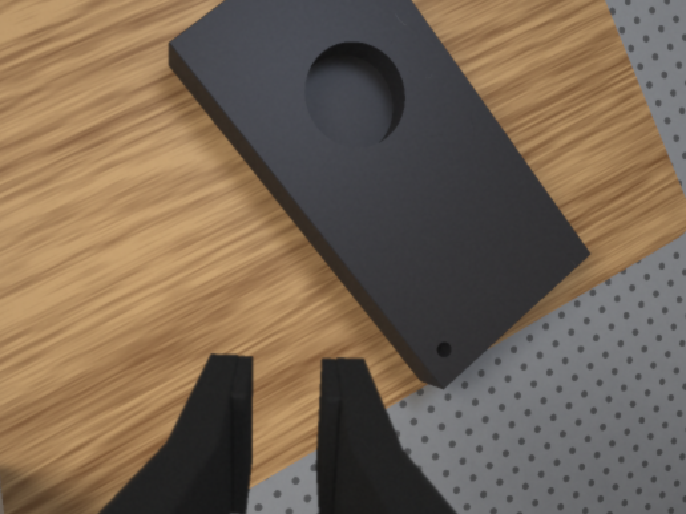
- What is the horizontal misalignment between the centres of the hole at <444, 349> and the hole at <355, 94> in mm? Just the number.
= 112
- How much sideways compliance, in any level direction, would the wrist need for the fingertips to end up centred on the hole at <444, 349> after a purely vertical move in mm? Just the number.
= 94
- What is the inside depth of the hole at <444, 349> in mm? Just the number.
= 10
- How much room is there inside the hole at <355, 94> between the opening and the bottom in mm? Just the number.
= 14
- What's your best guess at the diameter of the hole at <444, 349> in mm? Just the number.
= 7
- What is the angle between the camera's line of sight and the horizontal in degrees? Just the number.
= 73
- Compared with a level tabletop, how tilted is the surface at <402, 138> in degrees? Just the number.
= 0
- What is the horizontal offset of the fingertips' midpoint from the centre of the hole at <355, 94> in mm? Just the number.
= 115
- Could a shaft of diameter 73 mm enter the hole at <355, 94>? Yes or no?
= no
